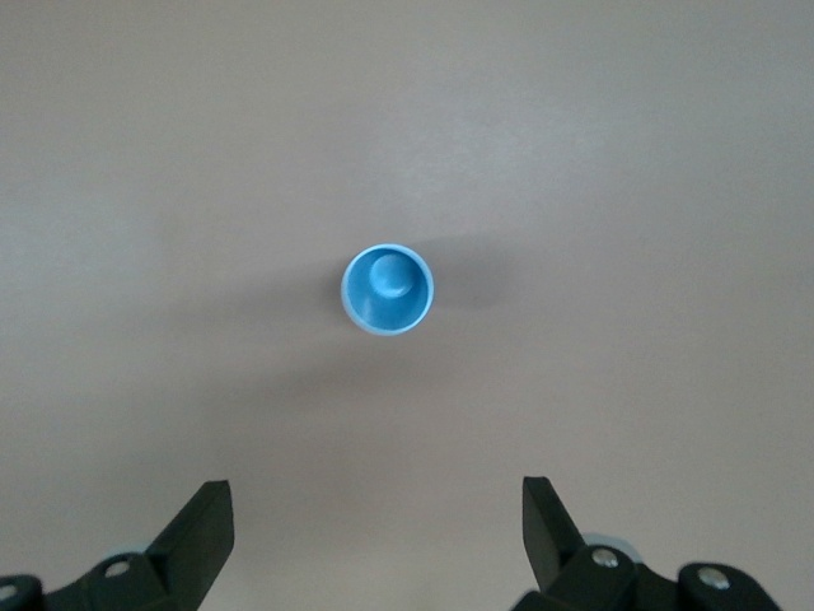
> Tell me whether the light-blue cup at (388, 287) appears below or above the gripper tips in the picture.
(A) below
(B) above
B
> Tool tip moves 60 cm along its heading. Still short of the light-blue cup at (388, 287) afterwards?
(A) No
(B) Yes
A
